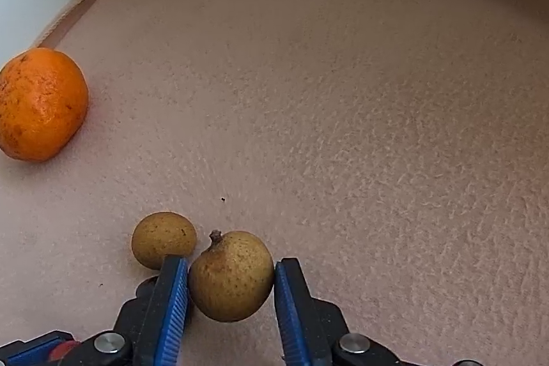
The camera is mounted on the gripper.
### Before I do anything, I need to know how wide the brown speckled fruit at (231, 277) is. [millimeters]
Close to 26 mm.

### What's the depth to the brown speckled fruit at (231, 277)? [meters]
Approximately 0.120 m.

